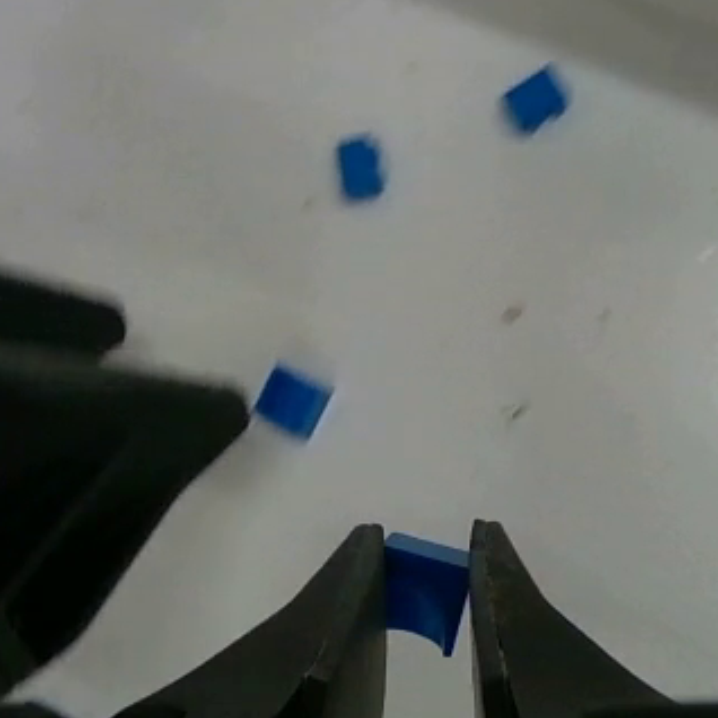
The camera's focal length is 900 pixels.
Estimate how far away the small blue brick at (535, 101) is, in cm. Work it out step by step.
True size ~ 1.7 cm
Edge pixels: (510, 118), (561, 84)
Apparent size = sqrt((561 - 510)**2 + (118 - 84)**2) = 61 px
Depth = focal length * true size / apparent size = 900 * 1.7 / 61 = 25.1 cm
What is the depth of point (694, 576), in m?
0.225
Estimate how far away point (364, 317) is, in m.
0.253
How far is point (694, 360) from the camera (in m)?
0.229
